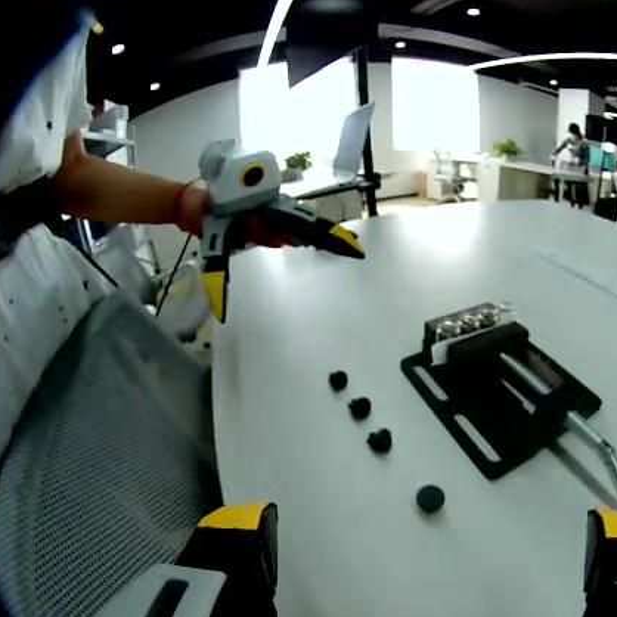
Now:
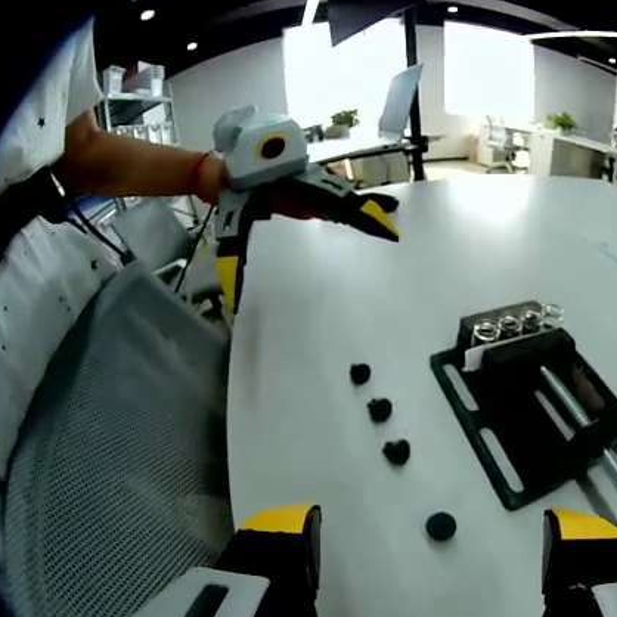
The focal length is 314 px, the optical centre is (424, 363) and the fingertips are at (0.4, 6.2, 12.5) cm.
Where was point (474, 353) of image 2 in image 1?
[439, 348]
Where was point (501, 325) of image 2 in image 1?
[460, 322]
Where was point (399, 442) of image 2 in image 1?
[381, 431]
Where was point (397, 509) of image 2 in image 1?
[386, 490]
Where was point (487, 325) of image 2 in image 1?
[449, 323]
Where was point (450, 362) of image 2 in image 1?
[419, 364]
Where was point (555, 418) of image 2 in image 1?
[519, 396]
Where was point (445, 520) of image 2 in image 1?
[434, 492]
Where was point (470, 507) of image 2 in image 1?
[453, 481]
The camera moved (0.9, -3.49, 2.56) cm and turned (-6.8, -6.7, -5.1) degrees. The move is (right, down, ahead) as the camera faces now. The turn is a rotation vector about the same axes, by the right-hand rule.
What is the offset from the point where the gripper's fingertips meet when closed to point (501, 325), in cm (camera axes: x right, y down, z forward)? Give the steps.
In image 1: (460, 322)
Lens distortion: small
With the camera's turn undone = (460, 322) rotated by (6.8, 6.7, 5.1) degrees = (505, 287)
Disparity in y = 287 − 325 = -38 px
Pixels from centre = 287 − 363 = -76 px
Depth = (focal length × move down − pixels from centre × move ahead) ÷ disparity = (314 × (-3.49) − (-76) × 2.56) ÷ (-38) = (-1095.86 − (-194.56)) ÷ (-38) = -901.3 ÷ (-38) = 23.7 cm
Right of the camera = (x − centre x) × depth ÷ focal length = (501 − 424) × 23.7 ÷ 314 = 5.8 cm
Down from the camera = (y − centre y) × depth ÷ focal length = (325 − 363) × 23.7 ÷ 314 = -2.9 cm
Offset = (right, down, depth) − fingertips = (5.8, -2.9, 23.7) − (0.4, 6.2, 12.5) = (5.4, -9.1, 11.2) cm
Would closing now pinch that exact spot? no
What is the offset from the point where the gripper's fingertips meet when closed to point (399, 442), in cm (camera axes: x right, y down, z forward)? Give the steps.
In image 1: (381, 431)
Lens distortion: small
With the camera's turn undone = (381, 431) rotated by (6.8, 6.7, 5.1) degrees = (414, 390)
Disparity in y = 390 − 442 = -52 px
Pixels from centre = 390 − 363 = 27 px
Depth = (focal length × move down − pixels from centre × move ahead) ÷ disparity = (314 × (-3.49) − 27 × 2.56) ÷ (-52) = (-1095.86 − 69.12) ÷ (-52) = -1164.98 ÷ (-52) = 22.4 cm
Right of the camera ≈ -1.9 cm
Down from the camera ≈ 5.8 cm
Offset = (right, down, depth) − fingertips = (-1.9, 5.8, 22.4) − (0.4, 6.2, 12.5) = (-2.3, -0.4, 9.9) cm
Would closing now pinch that exact spot? no
